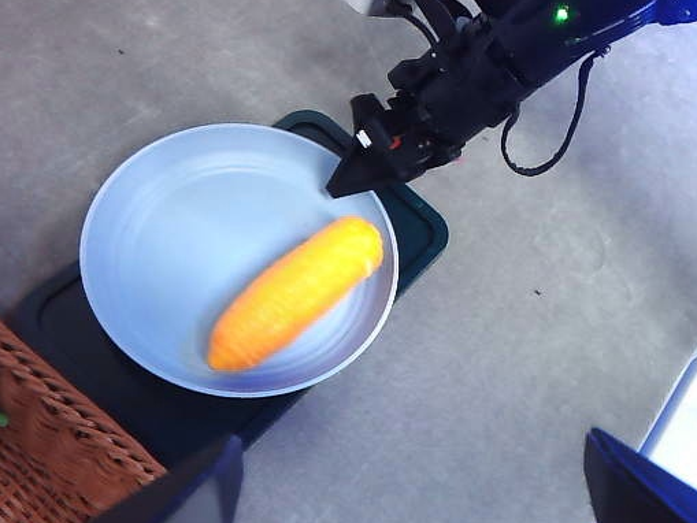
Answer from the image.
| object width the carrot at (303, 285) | 5 cm |
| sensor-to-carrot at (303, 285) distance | 41 cm |
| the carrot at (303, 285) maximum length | 15 cm |
